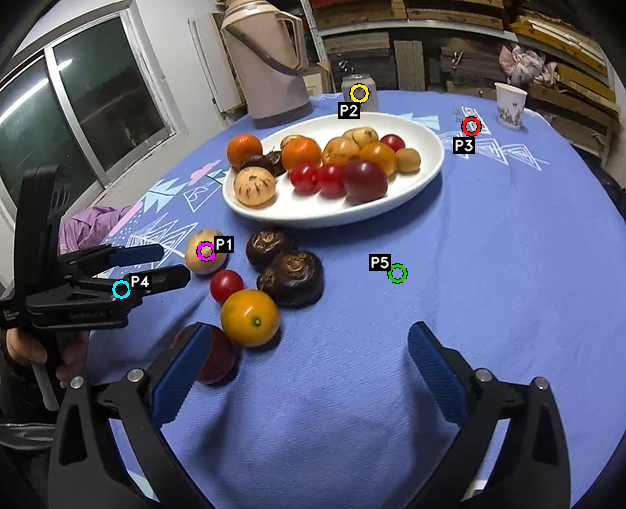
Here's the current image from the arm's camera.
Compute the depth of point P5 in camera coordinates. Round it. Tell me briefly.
Estimated at 16 cm.

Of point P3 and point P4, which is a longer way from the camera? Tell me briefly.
That's point P3.

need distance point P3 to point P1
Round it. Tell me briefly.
46 cm or so.

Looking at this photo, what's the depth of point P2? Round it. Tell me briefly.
Looks like 35 cm.

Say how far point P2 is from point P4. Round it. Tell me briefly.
~44 cm

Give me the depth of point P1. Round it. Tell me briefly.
Depth: 19 cm.

